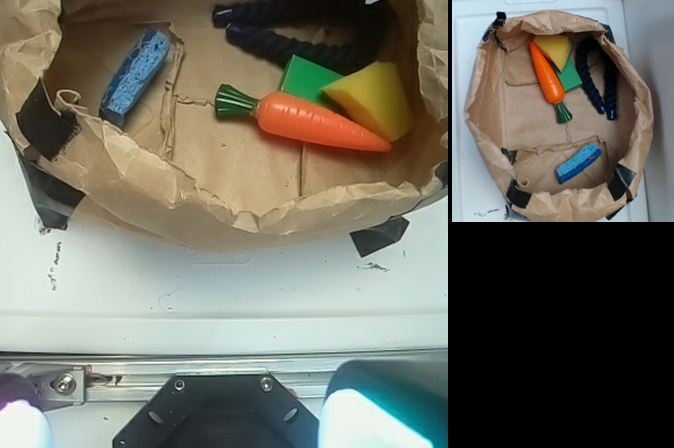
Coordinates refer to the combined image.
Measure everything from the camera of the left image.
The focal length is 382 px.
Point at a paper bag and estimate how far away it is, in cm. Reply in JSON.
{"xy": [167, 189], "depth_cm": 16.0}
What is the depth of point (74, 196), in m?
0.214
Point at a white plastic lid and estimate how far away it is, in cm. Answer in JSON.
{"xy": [225, 294], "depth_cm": 28.3}
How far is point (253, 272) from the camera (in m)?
0.283
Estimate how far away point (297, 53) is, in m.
0.273
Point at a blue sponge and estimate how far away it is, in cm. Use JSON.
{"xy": [136, 73], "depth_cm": 26.5}
